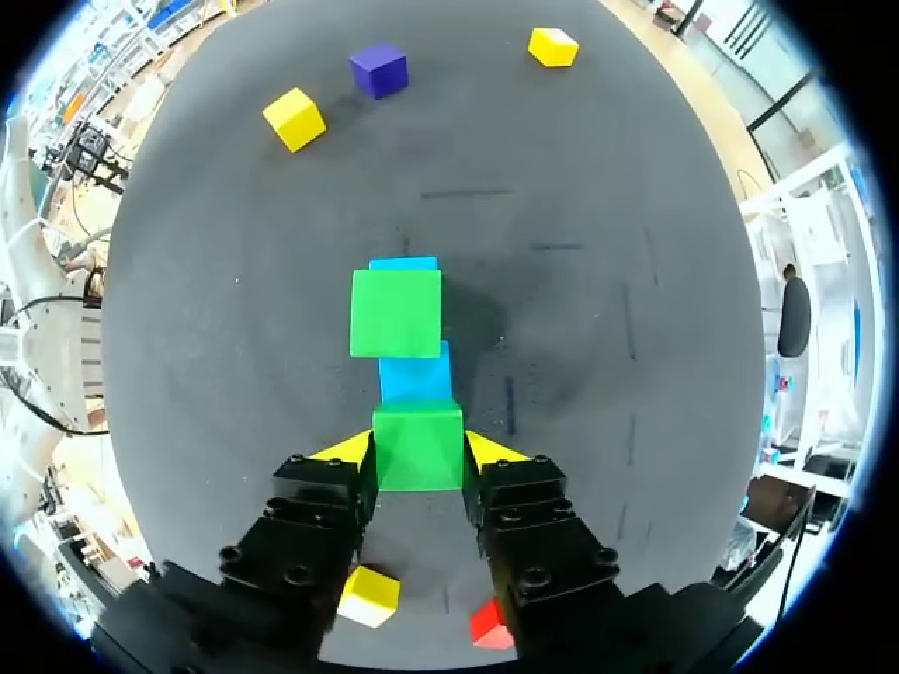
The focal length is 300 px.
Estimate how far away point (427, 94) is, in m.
0.17
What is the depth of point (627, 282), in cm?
15.4
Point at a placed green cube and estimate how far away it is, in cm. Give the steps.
Position in the image: (396, 312)
Opposite edges: (350, 313), (441, 313)
Span in pixels = 441 − 350 = 91 px
Physical span ≈ 3.0 cm
Distance from the camera = focal length × physical span / span in pixels = 300 × 3.0 / 91 = 9.9 cm
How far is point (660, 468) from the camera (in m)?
0.14
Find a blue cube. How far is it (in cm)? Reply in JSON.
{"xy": [415, 375], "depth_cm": 12.5}
